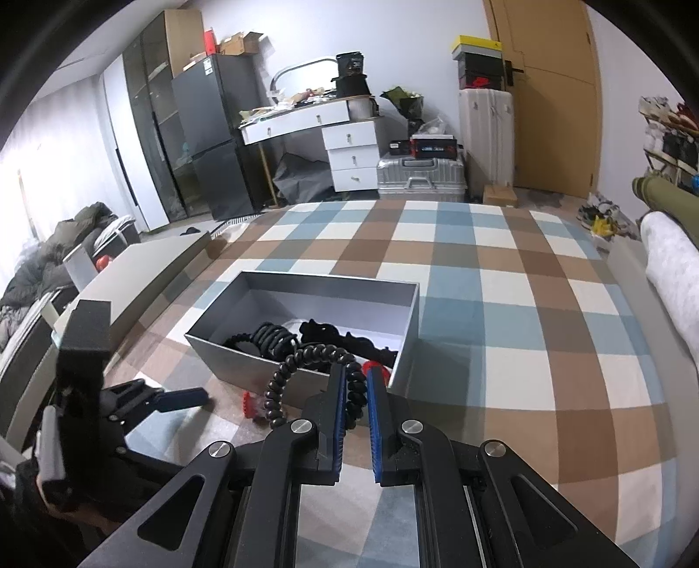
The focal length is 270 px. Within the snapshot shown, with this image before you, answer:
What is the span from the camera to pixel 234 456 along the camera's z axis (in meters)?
0.062

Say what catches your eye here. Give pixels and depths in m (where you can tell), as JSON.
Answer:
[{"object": "black coiled bracelet", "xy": [302, 372]}, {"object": "checked bedcover", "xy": [503, 306], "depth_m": 0.261}]

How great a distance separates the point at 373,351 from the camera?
0.204m

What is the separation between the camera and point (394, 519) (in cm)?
13.1

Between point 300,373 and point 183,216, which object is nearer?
point 300,373

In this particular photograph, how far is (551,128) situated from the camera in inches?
50.43

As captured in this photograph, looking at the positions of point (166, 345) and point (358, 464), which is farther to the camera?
point (166, 345)

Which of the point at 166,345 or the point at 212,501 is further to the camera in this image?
the point at 166,345

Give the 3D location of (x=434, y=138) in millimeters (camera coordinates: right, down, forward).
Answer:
(392, -837, 1139)

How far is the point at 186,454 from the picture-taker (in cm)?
17.4

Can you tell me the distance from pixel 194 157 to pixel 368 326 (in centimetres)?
230.9

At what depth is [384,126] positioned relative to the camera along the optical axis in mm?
1609

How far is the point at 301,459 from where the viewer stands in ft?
0.219

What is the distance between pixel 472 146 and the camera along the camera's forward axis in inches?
48.58

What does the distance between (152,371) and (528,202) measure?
2008 millimetres

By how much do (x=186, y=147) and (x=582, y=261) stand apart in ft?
8.800

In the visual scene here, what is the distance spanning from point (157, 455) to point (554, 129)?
2.447m

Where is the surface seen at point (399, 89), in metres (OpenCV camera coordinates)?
(0.267, -1.348, 1.284)
